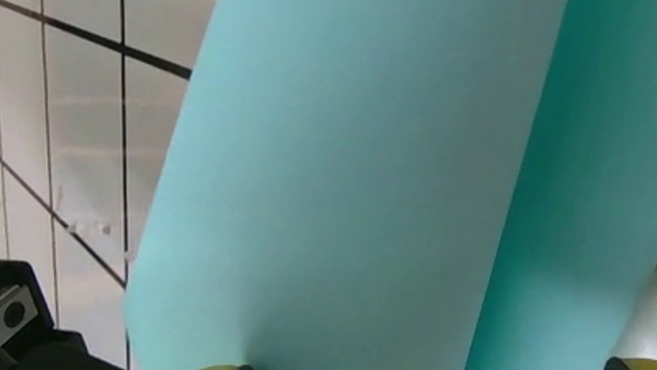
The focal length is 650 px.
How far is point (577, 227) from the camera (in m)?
0.11
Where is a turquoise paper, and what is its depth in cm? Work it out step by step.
Position in the image: (329, 214)
Endpoints: (191, 81), (517, 172)
Apparent size = √((517 − 191)² + (172 − 81)²) = 338 px
True size ≈ 4.5 cm
Distance from the camera = focal length × true size ÷ apparent size = 650 × 4.5 ÷ 338 = 8.7 cm
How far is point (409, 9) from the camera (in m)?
0.07
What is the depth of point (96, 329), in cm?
30.8
